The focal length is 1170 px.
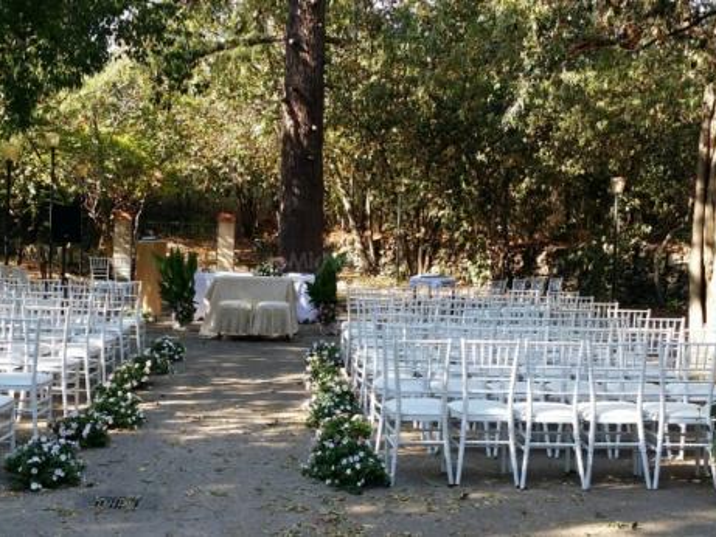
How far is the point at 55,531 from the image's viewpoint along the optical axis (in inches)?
240

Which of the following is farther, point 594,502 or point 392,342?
point 392,342

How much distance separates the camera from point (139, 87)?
87.5ft

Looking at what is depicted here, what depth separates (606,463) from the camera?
810 cm

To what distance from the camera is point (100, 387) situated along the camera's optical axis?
9.97 meters

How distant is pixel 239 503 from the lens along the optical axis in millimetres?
6789

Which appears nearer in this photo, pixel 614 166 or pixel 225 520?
pixel 225 520

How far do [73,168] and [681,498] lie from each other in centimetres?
2221

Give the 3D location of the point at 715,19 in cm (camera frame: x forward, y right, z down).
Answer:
(1317, 400, -279)

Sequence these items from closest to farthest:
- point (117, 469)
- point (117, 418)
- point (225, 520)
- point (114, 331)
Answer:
point (225, 520)
point (117, 469)
point (117, 418)
point (114, 331)

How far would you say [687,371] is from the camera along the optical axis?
7.44 m

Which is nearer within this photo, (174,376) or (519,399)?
(519,399)

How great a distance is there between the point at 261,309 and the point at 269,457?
7.70 m

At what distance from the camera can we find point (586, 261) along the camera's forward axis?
76.5 feet

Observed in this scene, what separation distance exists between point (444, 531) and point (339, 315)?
12832 mm

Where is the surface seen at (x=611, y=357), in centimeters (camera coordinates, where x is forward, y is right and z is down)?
(870, 188, 66)

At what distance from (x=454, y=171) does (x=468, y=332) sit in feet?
48.5

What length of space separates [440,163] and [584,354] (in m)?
16.0

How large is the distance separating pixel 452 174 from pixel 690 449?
16063 mm

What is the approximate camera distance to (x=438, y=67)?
18.4 metres

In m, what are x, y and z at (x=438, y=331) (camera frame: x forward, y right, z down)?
(9.45, 0.65, 0.51)

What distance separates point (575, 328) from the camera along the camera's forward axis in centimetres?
903

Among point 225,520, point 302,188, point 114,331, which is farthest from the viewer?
point 302,188
